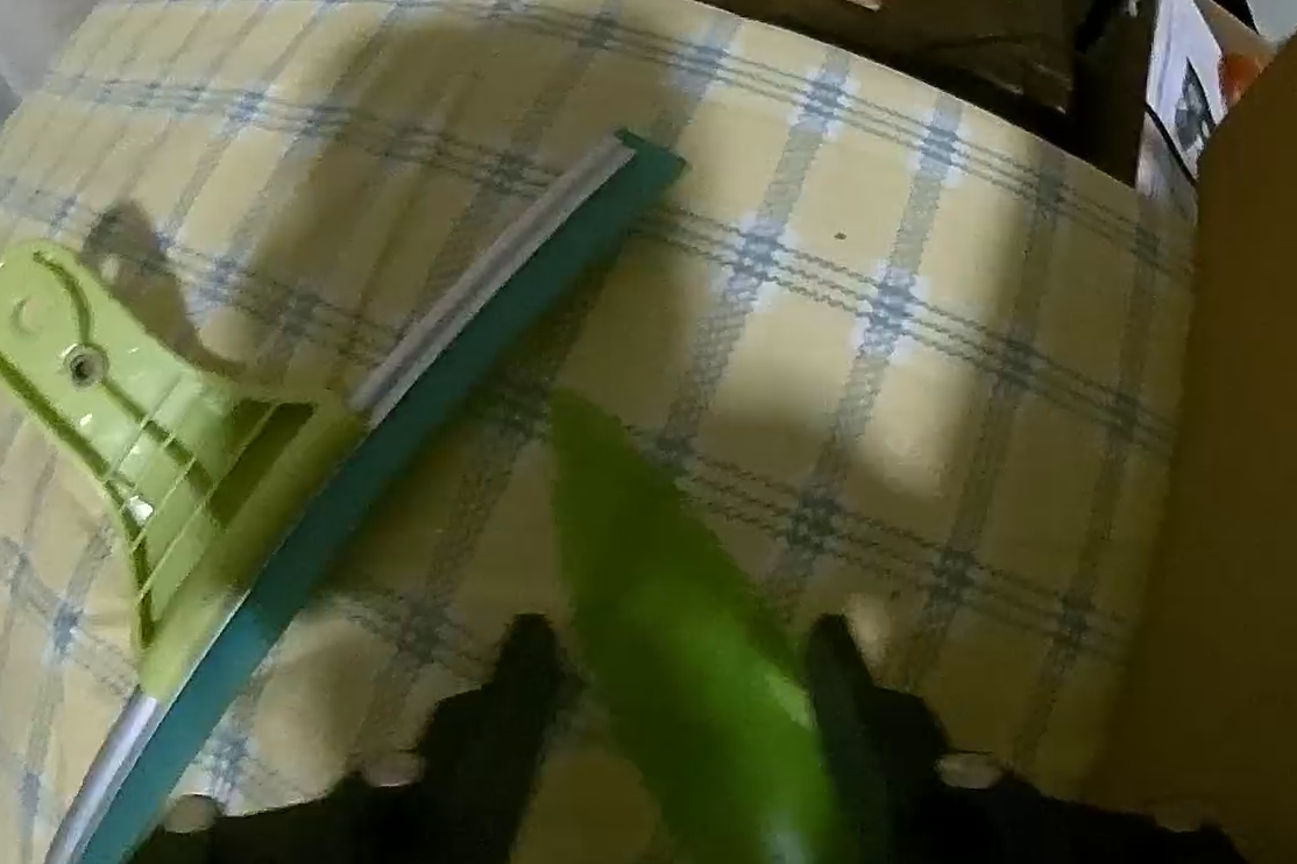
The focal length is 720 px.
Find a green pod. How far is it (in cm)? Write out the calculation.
Position in the image: (687, 658)
Edge pixels: (606, 707), (776, 620)
Apparent span = √((776 - 606)² + (707 - 620)²) = 191 px
Real span ≈ 3.5 cm
Distance = focal length · real span / apparent span = 720 · 3.5 / 191 = 13.2 cm
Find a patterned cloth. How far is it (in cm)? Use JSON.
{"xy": [894, 338], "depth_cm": 14.3}
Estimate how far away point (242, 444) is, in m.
0.130
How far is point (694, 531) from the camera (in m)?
0.134
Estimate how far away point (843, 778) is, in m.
0.094
